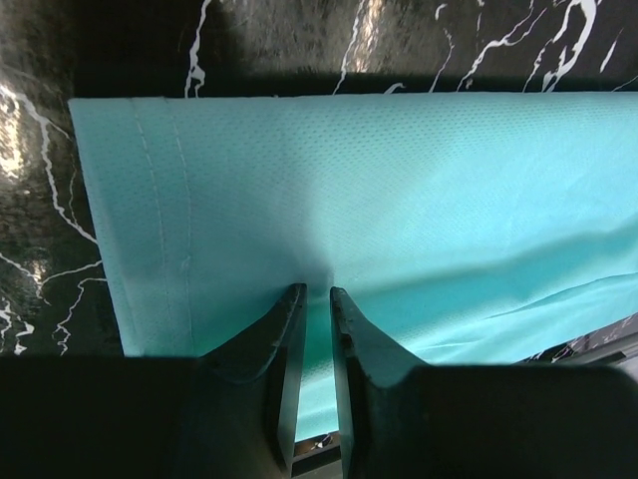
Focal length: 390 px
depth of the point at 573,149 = 15.5 cm
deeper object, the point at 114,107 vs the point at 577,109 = the point at 577,109
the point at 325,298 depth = 15.7 cm
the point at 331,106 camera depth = 10.2 cm
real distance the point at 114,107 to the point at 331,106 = 5.1 cm
